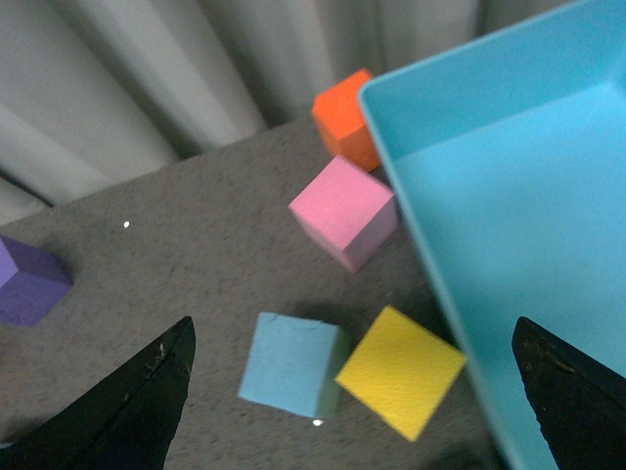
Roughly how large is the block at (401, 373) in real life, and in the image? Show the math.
Physical span ≈ 5.8 cm
Edges: (358, 345), (441, 400)
Apparent span = √((441 − 358)² + (400 − 345)²) = 100 px
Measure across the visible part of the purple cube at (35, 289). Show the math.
Physical span ≈ 7.7 cm
Edges: (35, 248), (35, 322)
Apparent span = 322 − 248 = 74 px
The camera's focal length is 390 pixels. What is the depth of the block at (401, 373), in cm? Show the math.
Distance = focal length × physical span / apparent span = 390 × 5.8 / 100 = 22.6 cm
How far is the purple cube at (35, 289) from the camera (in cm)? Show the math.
Distance = focal length × physical span / apparent span = 390 × 7.7 / 74 = 40.6 cm
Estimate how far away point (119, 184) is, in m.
0.455
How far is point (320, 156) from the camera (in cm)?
39.9
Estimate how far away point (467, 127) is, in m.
0.357
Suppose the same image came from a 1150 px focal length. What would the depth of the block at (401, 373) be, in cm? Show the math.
Distance = focal length × physical span / apparent span = 1150 × 5.8 / 100 = 66.7 cm
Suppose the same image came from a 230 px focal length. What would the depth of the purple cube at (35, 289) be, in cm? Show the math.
Distance = focal length × physical span / apparent span = 230 × 7.7 / 74 = 23.9 cm
